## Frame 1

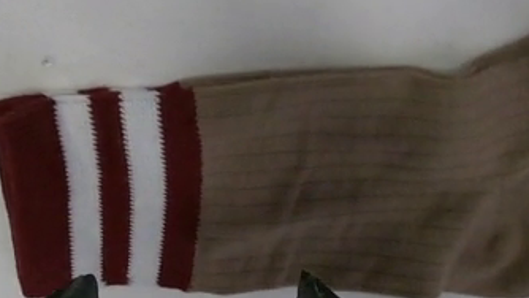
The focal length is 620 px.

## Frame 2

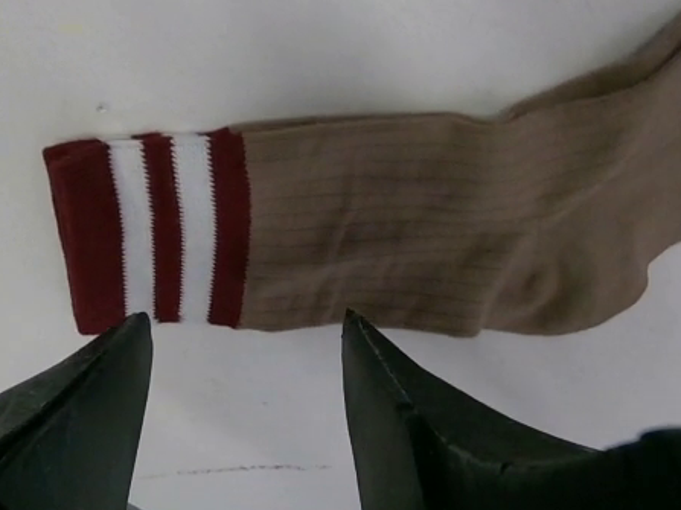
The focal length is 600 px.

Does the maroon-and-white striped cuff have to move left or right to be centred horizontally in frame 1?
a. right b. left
a.
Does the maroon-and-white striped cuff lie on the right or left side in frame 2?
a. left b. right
a.
